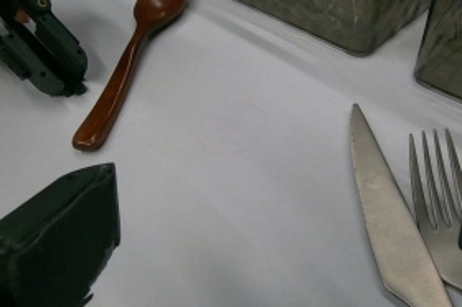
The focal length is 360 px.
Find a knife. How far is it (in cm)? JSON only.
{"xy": [411, 278], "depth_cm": 13.3}
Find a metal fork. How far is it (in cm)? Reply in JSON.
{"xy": [441, 218], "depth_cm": 14.8}
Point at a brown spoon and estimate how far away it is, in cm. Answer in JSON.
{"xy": [160, 2], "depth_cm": 27.0}
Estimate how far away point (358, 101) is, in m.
0.198
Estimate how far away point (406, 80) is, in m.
0.204
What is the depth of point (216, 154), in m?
0.186
